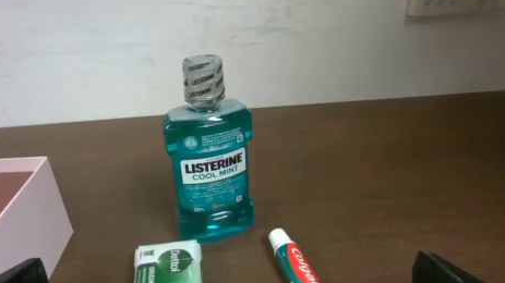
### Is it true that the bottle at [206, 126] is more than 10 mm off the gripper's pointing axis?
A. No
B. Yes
B.

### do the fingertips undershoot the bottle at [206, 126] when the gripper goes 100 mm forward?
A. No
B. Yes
B.

